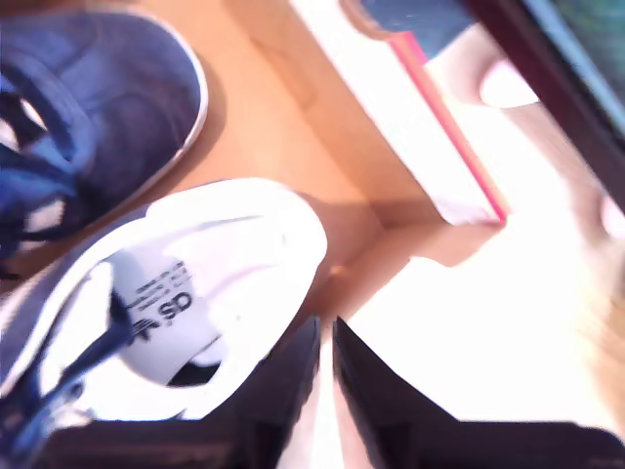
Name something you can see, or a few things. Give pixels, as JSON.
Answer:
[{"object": "blue shoes", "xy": [187, 283]}]

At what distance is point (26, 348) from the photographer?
14.2 cm

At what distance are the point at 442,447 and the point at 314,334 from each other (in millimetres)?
64

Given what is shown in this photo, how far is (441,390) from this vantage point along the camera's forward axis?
0.283m

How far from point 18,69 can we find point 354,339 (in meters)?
0.162

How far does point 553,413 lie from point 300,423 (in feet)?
0.925

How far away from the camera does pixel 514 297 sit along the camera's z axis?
0.998ft

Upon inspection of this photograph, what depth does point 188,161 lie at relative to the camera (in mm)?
246

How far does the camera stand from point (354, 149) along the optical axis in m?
0.240

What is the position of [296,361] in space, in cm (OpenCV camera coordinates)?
(-0.5, 2.9, 10.0)

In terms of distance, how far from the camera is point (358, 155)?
241 mm

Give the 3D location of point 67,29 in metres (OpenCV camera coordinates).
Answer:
(-0.100, -0.082, 0.178)

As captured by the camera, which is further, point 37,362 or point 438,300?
point 438,300

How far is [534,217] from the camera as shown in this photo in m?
0.315

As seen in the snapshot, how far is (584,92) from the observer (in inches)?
6.91

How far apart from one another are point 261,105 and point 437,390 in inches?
8.15

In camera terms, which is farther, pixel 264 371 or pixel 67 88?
pixel 67 88

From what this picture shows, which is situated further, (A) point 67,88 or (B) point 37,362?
(A) point 67,88
